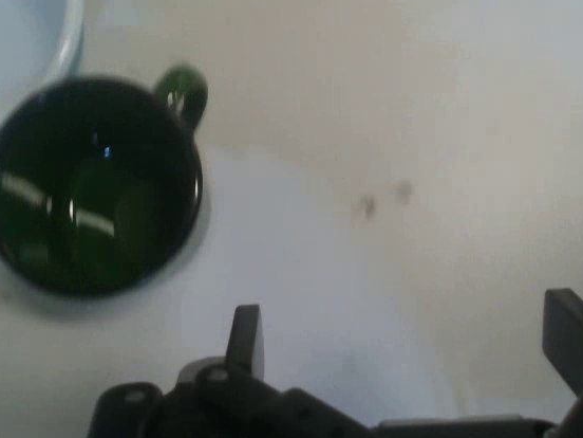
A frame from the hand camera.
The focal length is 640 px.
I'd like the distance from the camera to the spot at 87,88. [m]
The spot at 87,88 sits about 0.270 m away.
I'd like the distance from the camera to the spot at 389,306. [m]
The spot at 389,306 sits about 0.329 m away.
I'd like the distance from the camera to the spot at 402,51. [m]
The spot at 402,51 sits about 0.346 m away.
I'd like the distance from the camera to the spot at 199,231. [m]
The spot at 199,231 sits about 0.333 m away.
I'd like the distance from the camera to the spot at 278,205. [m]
The spot at 278,205 sits about 0.335 m away.
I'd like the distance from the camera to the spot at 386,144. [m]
The spot at 386,144 sits about 0.340 m away.
